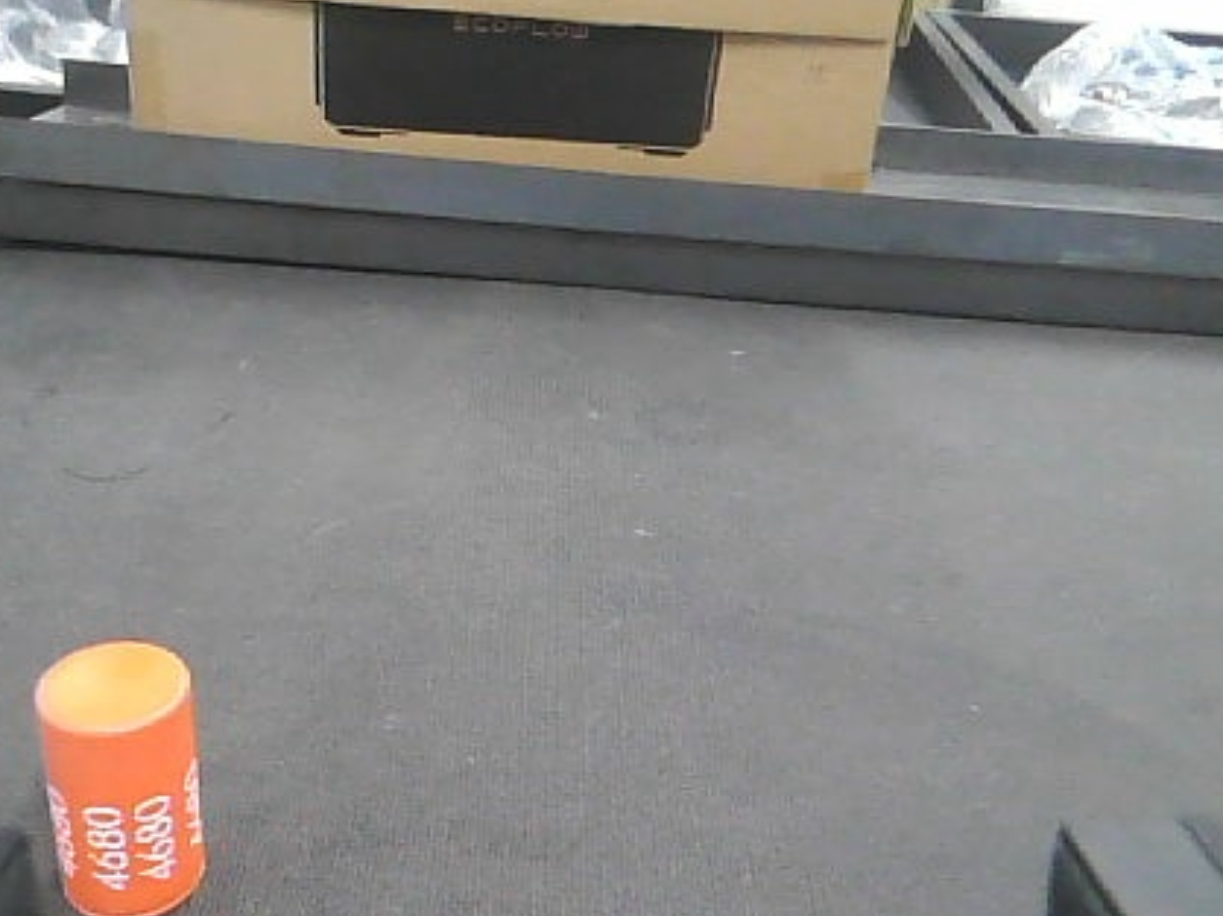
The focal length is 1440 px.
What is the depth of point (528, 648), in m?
0.594
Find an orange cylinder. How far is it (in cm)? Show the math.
Pixel: (112, 700)
Edges: (49, 788), (197, 774)
Size in the image = √((197 − 49)² + (788 − 774)²) = 149 px
Real size ≈ 4.7 cm
Distance = focal length × real size / size in the image = 1440 × 4.7 / 149 = 45.4 cm
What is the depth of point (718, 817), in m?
0.509
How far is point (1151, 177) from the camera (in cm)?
116.0
